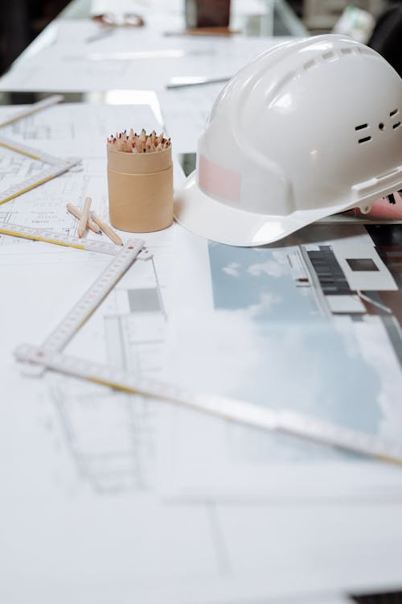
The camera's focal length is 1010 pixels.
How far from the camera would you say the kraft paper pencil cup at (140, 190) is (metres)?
1.3 meters

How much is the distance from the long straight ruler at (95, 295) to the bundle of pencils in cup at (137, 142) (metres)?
0.2 meters

